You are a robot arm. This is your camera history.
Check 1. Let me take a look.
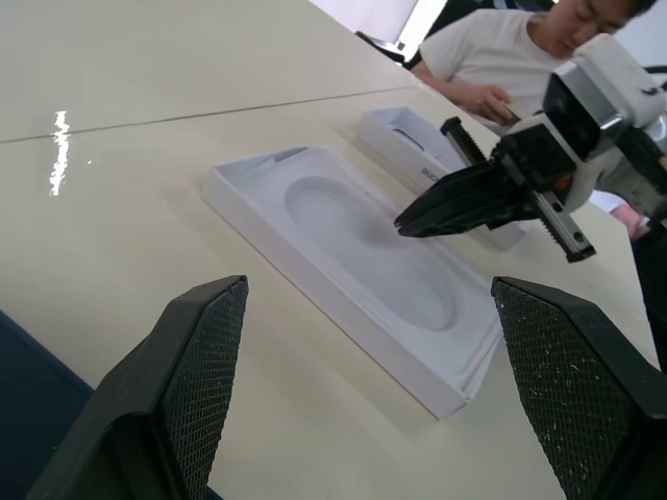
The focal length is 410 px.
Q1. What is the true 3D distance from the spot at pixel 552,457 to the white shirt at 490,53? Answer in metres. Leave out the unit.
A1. 1.053

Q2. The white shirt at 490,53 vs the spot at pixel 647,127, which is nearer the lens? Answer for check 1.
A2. spot at pixel 647,127

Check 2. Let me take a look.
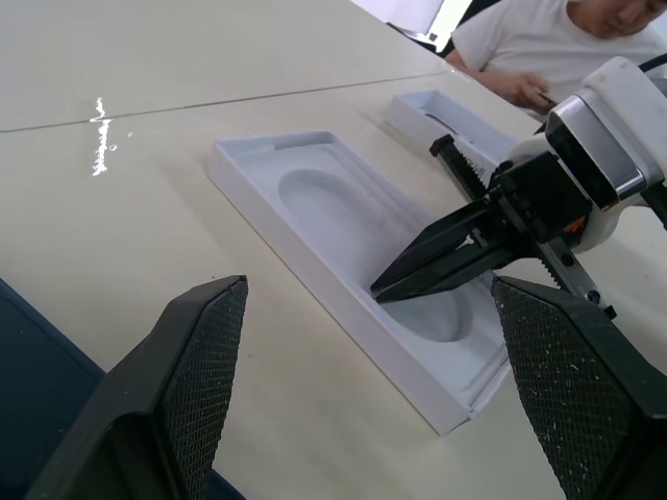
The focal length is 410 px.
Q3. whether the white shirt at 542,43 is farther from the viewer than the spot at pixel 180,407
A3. yep

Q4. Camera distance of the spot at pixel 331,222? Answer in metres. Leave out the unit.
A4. 0.253

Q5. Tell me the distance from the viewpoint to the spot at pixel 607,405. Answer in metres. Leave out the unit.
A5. 0.062

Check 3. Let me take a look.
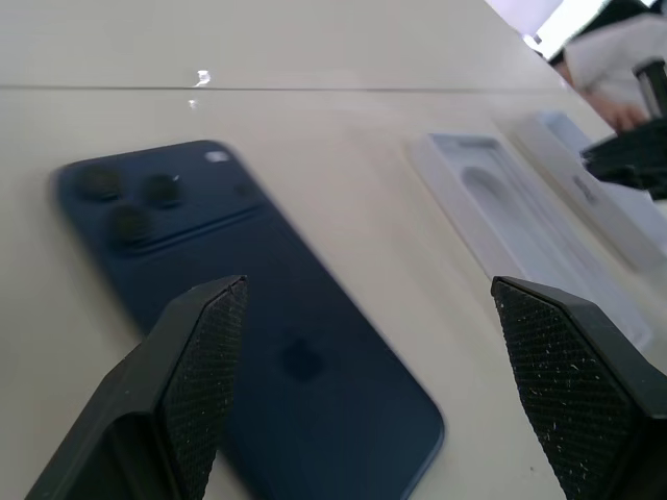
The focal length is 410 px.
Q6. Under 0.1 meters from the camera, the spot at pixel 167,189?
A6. nope

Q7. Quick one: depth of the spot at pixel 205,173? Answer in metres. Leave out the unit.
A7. 0.181

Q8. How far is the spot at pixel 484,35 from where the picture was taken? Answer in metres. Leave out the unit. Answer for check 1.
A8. 0.943

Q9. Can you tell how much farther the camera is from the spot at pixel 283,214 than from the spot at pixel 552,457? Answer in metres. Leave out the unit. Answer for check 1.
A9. 0.184

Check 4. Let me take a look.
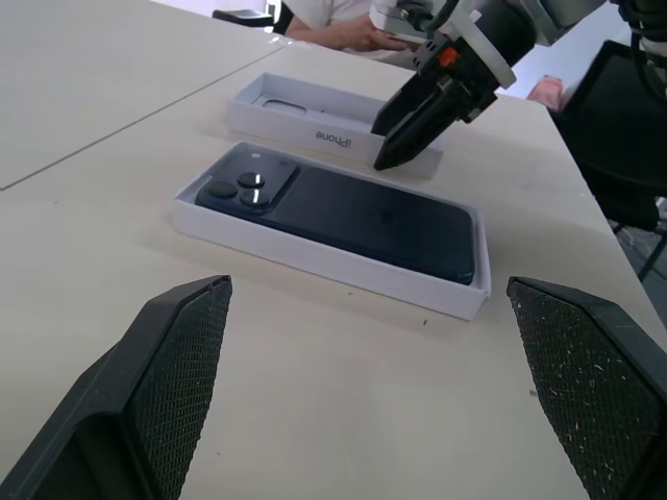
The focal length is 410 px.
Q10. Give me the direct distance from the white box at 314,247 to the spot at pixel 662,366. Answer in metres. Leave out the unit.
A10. 0.160

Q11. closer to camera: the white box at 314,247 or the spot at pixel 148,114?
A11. white box at 314,247

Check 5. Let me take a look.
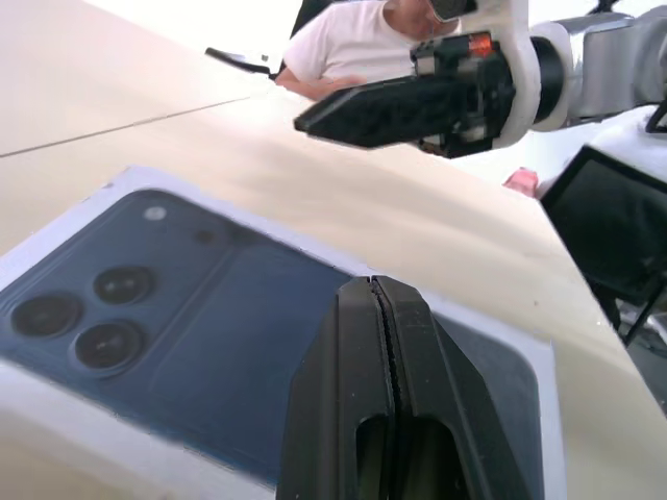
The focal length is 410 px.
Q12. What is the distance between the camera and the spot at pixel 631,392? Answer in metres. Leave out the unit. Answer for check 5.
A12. 0.268

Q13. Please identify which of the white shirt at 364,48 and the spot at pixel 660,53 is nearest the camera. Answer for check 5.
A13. spot at pixel 660,53

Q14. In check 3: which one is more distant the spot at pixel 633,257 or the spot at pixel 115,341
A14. spot at pixel 633,257

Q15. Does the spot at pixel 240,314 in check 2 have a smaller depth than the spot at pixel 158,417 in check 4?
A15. nope

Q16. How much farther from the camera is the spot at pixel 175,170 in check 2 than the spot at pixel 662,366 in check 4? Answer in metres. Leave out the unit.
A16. 0.179

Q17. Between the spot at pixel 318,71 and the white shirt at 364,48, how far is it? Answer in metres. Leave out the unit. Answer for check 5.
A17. 0.114

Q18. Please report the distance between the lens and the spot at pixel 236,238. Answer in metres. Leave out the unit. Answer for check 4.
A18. 0.219

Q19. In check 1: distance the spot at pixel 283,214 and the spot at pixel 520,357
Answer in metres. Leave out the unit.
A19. 0.192

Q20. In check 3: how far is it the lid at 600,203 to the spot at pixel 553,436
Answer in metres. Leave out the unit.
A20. 0.392

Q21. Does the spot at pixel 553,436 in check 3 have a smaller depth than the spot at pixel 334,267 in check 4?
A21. yep

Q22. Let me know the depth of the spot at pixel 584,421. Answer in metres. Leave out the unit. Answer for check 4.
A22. 0.072

